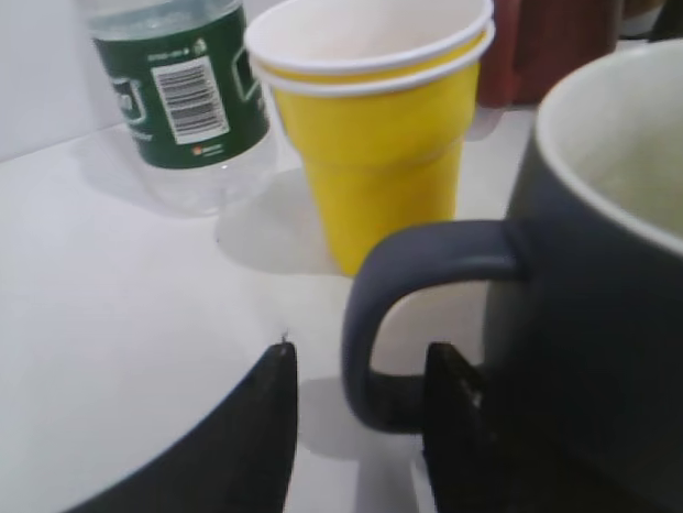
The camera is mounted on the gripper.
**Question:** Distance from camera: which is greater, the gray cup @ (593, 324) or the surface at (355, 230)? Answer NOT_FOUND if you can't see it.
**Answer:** surface at (355, 230)

